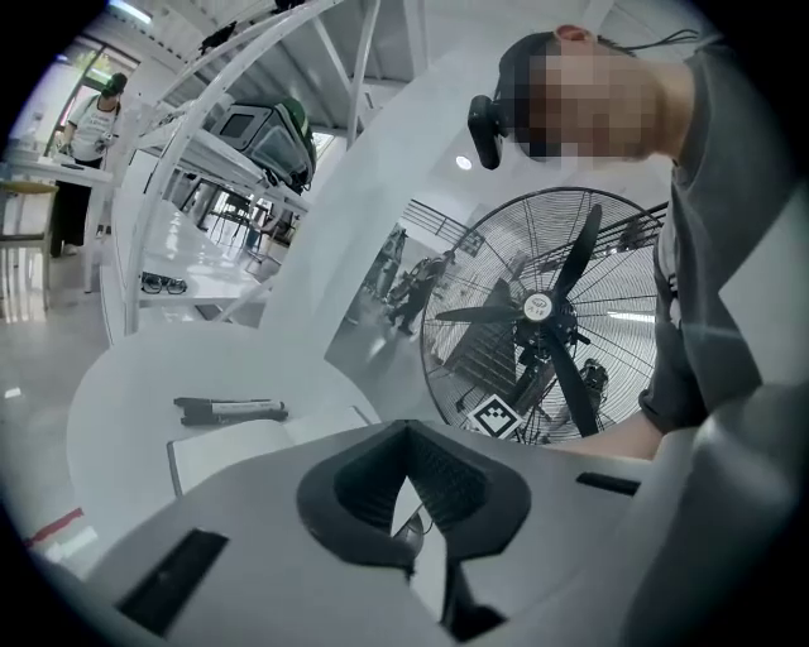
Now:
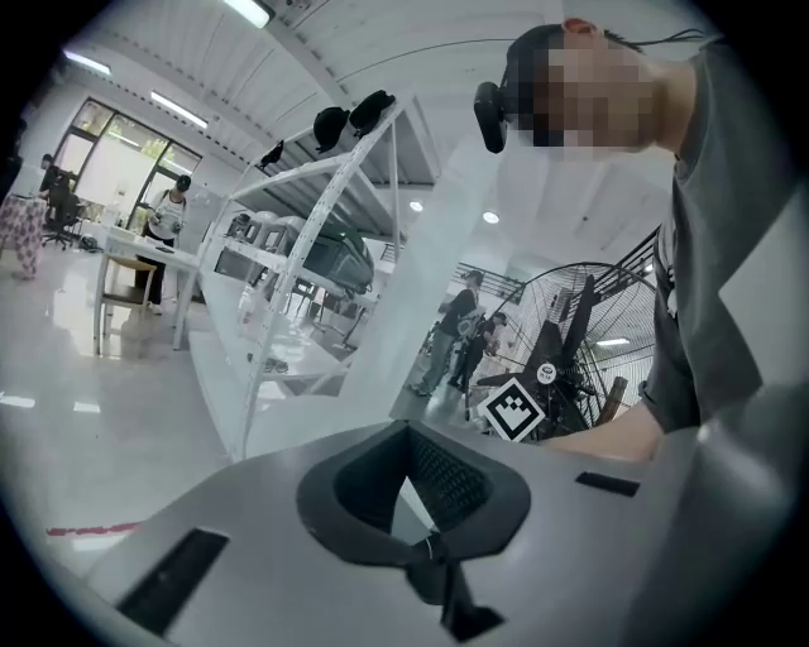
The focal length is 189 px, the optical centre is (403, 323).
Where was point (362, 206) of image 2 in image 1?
[316, 88]
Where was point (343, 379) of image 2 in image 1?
[263, 306]
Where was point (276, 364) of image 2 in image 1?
[167, 283]
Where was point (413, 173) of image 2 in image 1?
[391, 69]
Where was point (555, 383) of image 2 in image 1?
[542, 325]
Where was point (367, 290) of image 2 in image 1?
[304, 188]
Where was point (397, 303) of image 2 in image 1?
[340, 204]
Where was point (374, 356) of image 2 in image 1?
[302, 275]
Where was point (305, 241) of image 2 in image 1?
[216, 90]
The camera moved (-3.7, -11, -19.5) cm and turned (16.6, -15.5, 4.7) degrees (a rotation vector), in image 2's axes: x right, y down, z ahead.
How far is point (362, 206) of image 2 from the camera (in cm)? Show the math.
Same point in image 1: (316, 88)
Lens distortion: too large to triangulate
Depth: about 87.3 cm
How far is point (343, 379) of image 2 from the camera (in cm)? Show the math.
Same point in image 1: (263, 306)
Lens distortion: too large to triangulate
Depth: about 94.3 cm
